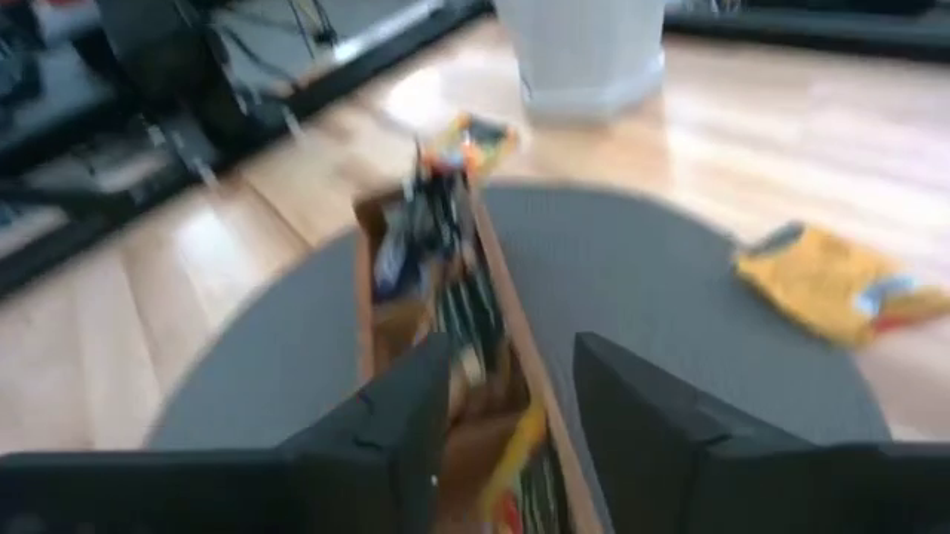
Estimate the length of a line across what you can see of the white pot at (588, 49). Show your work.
True span ≈ 11.7 cm
Opposite edges: (518, 60), (662, 60)
Span in the image = 662 - 518 = 144 px
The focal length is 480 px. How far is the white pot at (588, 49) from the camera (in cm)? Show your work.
Distance = focal length × true span / span in the image = 480 × 11.7 / 144 = 39.0 cm
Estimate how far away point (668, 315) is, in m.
0.250
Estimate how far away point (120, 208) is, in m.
0.489
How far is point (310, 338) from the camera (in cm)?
30.9
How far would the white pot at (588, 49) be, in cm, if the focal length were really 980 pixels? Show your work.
Distance = focal length × true span / span in the image = 980 × 11.7 / 144 = 79.6 cm
